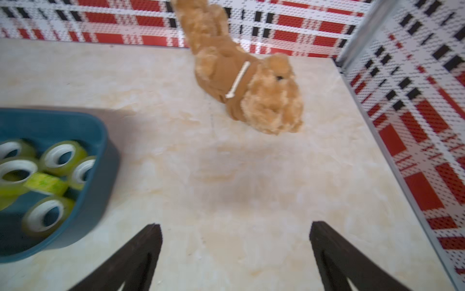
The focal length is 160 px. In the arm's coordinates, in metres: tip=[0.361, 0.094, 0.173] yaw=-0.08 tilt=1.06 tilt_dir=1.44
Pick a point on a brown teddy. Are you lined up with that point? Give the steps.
Brown teddy: at (254, 85)
Going straight down, the gripper lands at: (223, 252)
Offset right in the picture ~ 0.037 m
Offset up in the picture ~ 0.204 m
Picture right, in the arm's axes = (cos(yaw), sin(yaw)) = (cos(-0.08), sin(-0.08)) = (0.997, -0.080)
Picture up, in the arm's axes = (-sin(yaw), cos(yaw)) = (0.080, 0.997)
Move = offset right * picture right + offset up * picture up = 0.037 * (0.997, -0.080) + 0.204 * (0.080, 0.997) = (0.053, 0.200) m
Target = tip + move = (0.361, 0.094) + (0.053, 0.200) = (0.414, 0.294) m
Distance to move = sqrt(0.053**2 + 0.200**2) = 0.207 m
Lined up (within 0.02 m)? 0.207 >= 0.02, so no
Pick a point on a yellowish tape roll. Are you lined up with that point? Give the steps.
Yellowish tape roll: at (76, 178)
Going straight down, the gripper lands at: (223, 252)
Offset right in the picture ~ -0.221 m
Offset up in the picture ~ 0.084 m
Picture right, in the arm's axes = (cos(yaw), sin(yaw)) = (cos(-0.08), sin(-0.08)) = (0.997, -0.080)
Picture up, in the arm's axes = (-sin(yaw), cos(yaw)) = (0.080, 0.997)
Move = offset right * picture right + offset up * picture up = -0.221 * (0.997, -0.080) + 0.084 * (0.080, 0.997) = (-0.214, 0.101) m
Target = tip + move = (0.361, 0.094) + (-0.214, 0.101) = (0.147, 0.195) m
Distance to move = sqrt((-0.214)**2 + 0.101**2) = 0.237 m
Lined up (within 0.02 m)? 0.237 >= 0.02, so no
